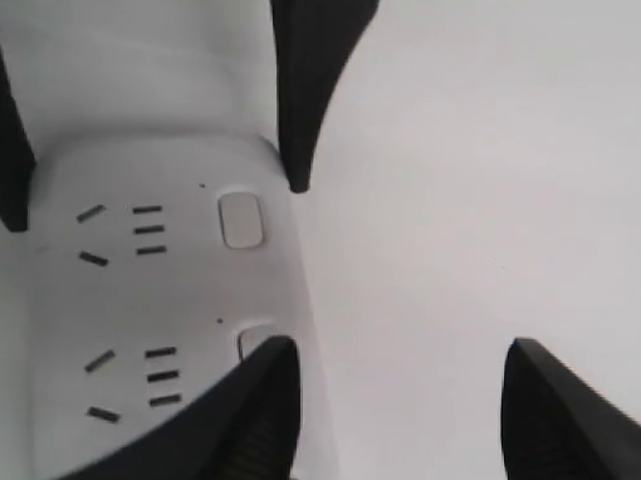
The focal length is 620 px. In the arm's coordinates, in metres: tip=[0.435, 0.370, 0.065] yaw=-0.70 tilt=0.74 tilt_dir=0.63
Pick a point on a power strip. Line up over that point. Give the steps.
Power strip: pixel (156, 293)
Spot straight below the gripper: (339, 436)
Gap right in the image ~ -0.054 m
Gap up in the image ~ 0.033 m
Image right, in the arm's axes = (cos(yaw), sin(yaw)) = (cos(-0.70), sin(-0.70)) = (0.765, -0.644)
Image up, in the arm's axes = (-sin(yaw), cos(yaw)) = (0.644, 0.765)
Move = gap right * image right + gap up * image up = -0.054 * (0.765, -0.644) + 0.033 * (0.644, 0.765) = (-0.020, 0.060) m
New position = tip + move = (0.435, 0.370) + (-0.020, 0.060) = (0.415, 0.430) m
Length of the move = sqrt((-0.020)**2 + 0.060**2) = 0.063 m
Lined up already (within 0.02 m)? 0.063 >= 0.02, so no
